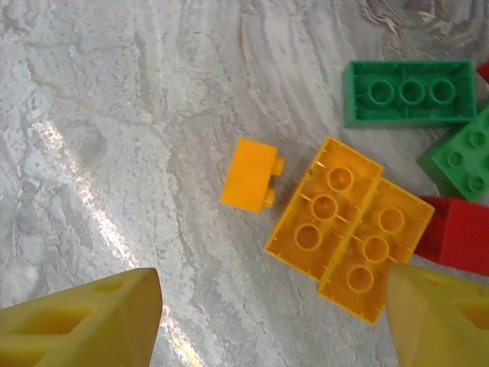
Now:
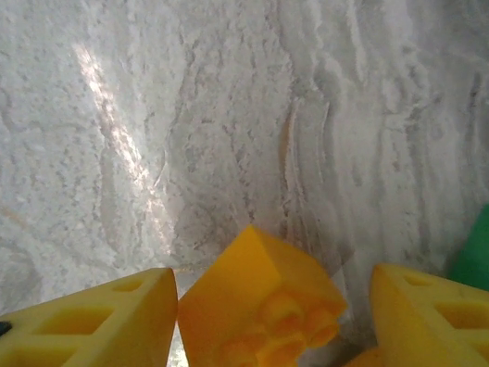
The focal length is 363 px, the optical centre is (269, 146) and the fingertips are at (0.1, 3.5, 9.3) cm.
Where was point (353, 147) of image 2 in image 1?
[277, 34]
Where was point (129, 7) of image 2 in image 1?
out of view
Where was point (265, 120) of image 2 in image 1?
[228, 27]
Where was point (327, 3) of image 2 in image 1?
out of view
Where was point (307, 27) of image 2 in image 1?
out of view
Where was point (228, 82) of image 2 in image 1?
[206, 11]
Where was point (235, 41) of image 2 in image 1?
out of view
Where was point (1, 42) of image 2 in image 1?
[73, 7]
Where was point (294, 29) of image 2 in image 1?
out of view
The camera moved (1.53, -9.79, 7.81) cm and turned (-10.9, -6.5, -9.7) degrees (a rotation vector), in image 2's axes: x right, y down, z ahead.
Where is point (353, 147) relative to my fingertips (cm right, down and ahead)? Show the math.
In image 1: (277, 34)
Lens distortion: small
Without the rotation = (277, 34) rotated by (10.9, 6.5, 9.7) degrees = (348, -42)
Shift in y = -42 − 147 = -189 px
Pixels from centre = -42 − 146 = -188 px
Depth = (focal length × move down − pixels from centre × move ahead) ÷ shift = (363 × (-9.79) − (-188) × 7.81) ÷ (-189) = (-3553.77 − (-1468.28)) ÷ (-189) = -2085.49 ÷ (-189) = 11.0 cm
Right of the camera = (x − centre x) × depth ÷ focal length = (353 − 269) × 11.0 ÷ 363 = 2.5 cm
Down from the camera = (y − centre y) × depth ÷ focal length = (147 − 146) × 11.0 ÷ 363 = 0.0 cm
Offset = (right, down, depth) − fingertips = (2.5, 0.0, 11.0) − (0.1, 3.5, 9.3) = (2.4, -3.5, 1.7) cm
Between the fingers? no
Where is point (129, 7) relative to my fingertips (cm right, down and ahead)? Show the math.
In image 1: out of view, so can't triangulate
Depth by eye ≈ 11.0 cm
Right of the camera = (x − centre x) × depth ÷ focal length = (129 − 269) × 11.0 ÷ 363 = -4.2 cm
Down from the camera = (y − centre y) × depth ÷ focal length = (7 − 146) × 11.0 ÷ 363 = -4.2 cm
Offset = (right, down, depth) − fingertips = (-4.2, -4.2, 11.0) − (0.1, 3.5, 9.3) = (-4.3, -7.7, 1.7) cm
Between the fingers? no
